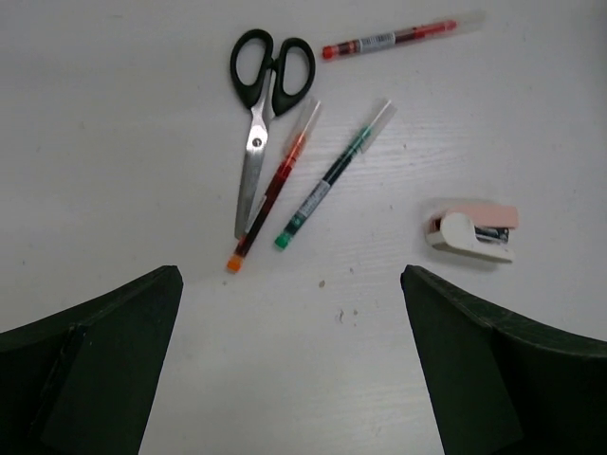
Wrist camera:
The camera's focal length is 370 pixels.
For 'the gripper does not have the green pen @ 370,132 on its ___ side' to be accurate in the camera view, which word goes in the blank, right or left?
left
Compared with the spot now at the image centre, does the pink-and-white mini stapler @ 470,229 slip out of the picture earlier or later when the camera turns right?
later
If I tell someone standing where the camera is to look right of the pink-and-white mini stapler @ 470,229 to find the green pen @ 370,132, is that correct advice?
no
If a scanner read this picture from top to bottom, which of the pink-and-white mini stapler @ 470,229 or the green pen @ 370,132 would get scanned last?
the pink-and-white mini stapler
